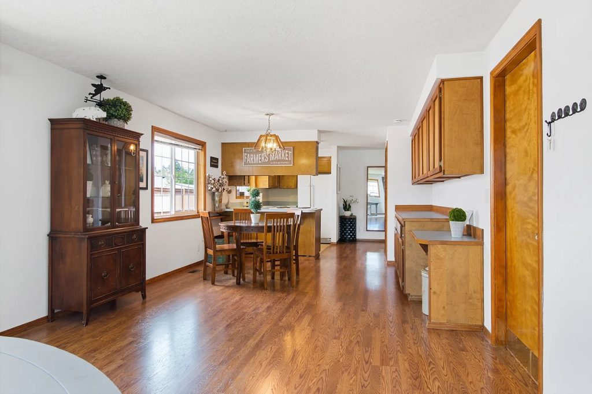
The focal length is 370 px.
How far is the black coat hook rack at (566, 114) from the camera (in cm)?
179.8
